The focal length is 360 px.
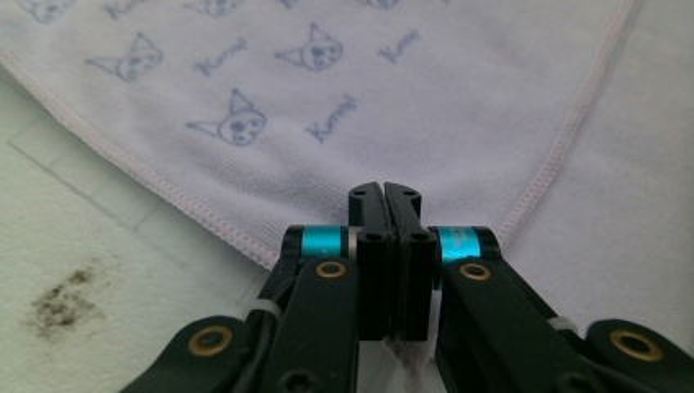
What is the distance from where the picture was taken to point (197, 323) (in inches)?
2.33

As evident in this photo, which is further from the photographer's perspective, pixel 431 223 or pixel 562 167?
pixel 562 167

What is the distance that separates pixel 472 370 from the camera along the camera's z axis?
6.7 centimetres

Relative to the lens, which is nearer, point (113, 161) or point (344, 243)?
point (344, 243)

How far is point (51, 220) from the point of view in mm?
127

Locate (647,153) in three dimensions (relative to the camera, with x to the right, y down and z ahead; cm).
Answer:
(12.8, -1.9, 15.0)

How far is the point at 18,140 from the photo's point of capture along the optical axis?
0.14 meters

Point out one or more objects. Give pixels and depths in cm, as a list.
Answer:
- dark stain (63, 302): 11.4 cm
- towel (369, 99): 15.8 cm

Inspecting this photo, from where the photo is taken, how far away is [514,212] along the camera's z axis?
12.8cm

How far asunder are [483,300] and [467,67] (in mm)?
137

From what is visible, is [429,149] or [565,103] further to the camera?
[565,103]

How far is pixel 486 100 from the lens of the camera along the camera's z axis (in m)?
0.16

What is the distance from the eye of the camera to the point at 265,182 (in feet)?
0.40

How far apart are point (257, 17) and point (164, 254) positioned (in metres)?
0.12

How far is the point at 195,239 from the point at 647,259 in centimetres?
16.2

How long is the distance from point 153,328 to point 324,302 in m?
0.08

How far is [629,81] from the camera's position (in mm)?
170

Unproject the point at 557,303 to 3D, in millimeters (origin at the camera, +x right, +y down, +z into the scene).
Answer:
(71, 36, 119)
